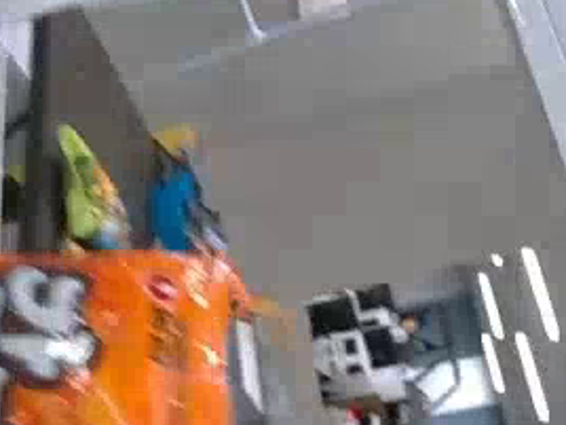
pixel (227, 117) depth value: 2.017 m
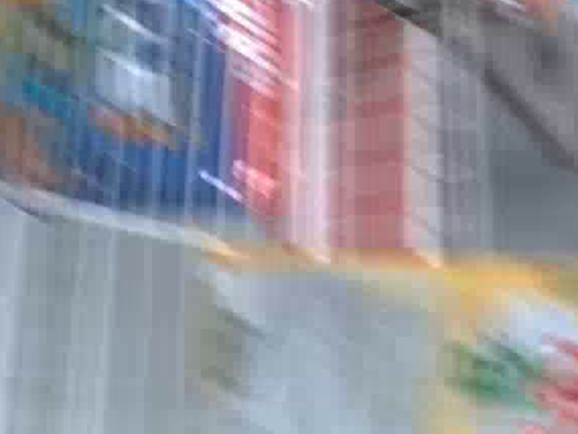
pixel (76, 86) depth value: 0.408 m
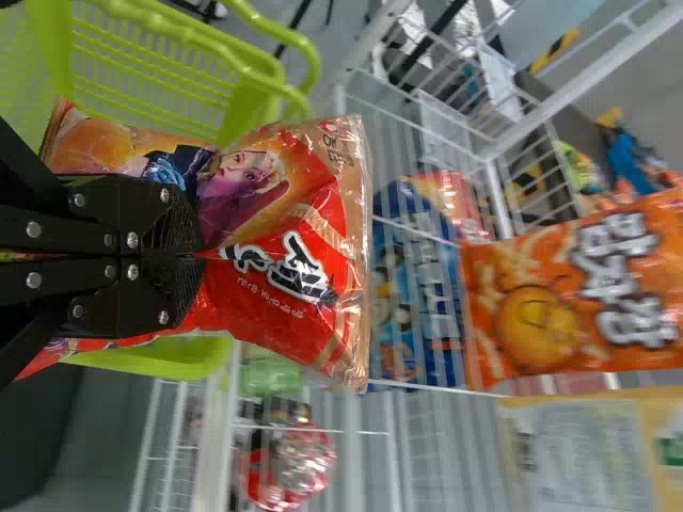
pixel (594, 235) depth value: 0.376 m
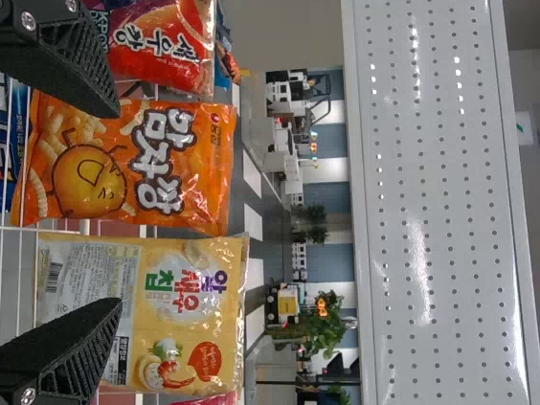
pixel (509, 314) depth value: 0.413 m
